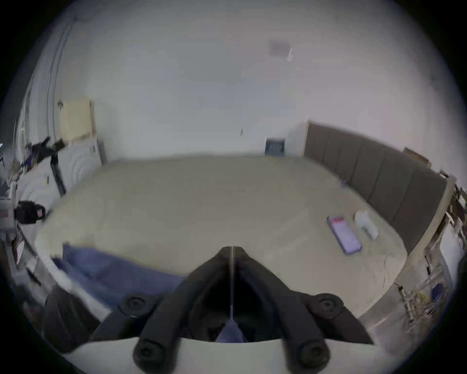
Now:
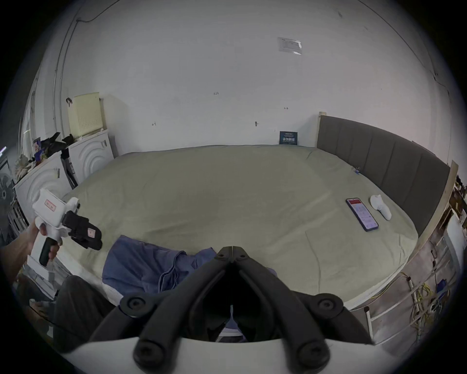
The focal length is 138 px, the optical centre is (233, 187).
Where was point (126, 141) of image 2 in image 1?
[115, 147]
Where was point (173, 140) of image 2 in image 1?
[160, 148]
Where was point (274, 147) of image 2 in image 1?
[260, 156]
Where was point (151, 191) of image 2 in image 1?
[130, 203]
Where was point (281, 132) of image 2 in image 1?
[268, 139]
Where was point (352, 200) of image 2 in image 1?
[335, 218]
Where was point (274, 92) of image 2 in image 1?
[262, 100]
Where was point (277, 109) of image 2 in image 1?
[264, 117]
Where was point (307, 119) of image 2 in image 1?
[295, 126]
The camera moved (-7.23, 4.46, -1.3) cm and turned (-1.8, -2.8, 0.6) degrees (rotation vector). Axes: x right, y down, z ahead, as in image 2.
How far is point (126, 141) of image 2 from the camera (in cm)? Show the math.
Match in image 1: (115, 147)
Lens distortion: too large to triangulate
Estimated depth ~ 120.6 cm
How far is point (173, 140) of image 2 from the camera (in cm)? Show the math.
Match in image 1: (160, 148)
Lens distortion: too large to triangulate
Estimated depth ~ 121.8 cm
